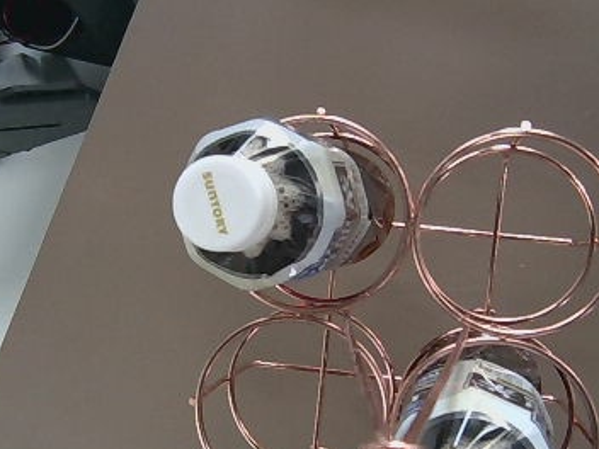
Input: does the camera sit more than 30 in from the point at (x=596, y=196)
Output: No.
Input: How far is the point at (x=562, y=187) from me, looking through this camera (inches)? Leave out the unit.
Output: 20.2
Input: How far off is the point at (x=577, y=21) from whoever took this picture (inches)? Leave out the unit.
Output: 20.2
Input: What is the depth value of the point at (x=118, y=249) (inches)? Leave out the unit.
Output: 22.2
Input: From the camera, how far is the point at (x=429, y=250) (inches)? Leave out the unit.
Output: 20.7
Input: distance camera the point at (x=587, y=194)
Use inches. Leave out the unit.
Output: 20.0
Input: How much distance separates the camera from the point at (x=152, y=101) (inches)? Leave out the unit.
Output: 22.2
